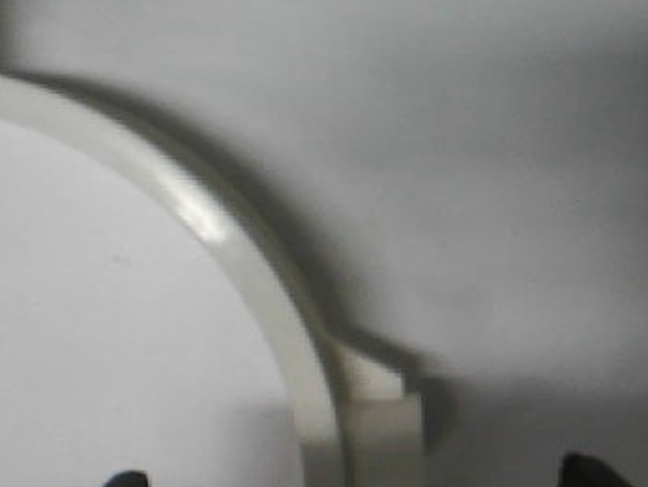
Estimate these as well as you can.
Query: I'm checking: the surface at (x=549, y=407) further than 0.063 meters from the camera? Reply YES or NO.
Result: YES.
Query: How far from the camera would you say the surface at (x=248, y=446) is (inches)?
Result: Looks like 6.1 inches.
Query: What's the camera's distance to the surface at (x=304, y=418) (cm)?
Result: Around 13.5 centimeters.
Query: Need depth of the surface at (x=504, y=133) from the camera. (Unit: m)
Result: The depth is 0.149 meters.
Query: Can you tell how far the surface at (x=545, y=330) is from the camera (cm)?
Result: Maybe 15.1 centimeters.
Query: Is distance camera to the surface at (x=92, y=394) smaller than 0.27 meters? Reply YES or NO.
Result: YES.
